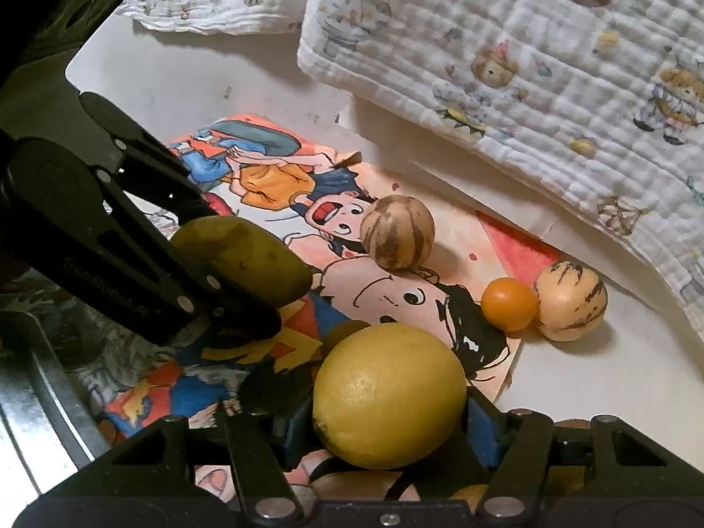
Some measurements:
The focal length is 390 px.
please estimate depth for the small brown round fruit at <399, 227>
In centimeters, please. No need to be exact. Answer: 24 centimeters
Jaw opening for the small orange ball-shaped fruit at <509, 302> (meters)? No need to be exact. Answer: 0.04 meters
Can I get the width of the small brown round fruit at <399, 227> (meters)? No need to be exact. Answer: 0.05 meters
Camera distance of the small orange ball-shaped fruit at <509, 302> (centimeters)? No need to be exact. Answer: 23 centimeters
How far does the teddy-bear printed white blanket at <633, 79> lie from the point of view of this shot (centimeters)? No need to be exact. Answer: 18 centimeters
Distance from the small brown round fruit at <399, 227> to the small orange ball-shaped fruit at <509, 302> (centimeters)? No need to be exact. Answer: 8 centimeters
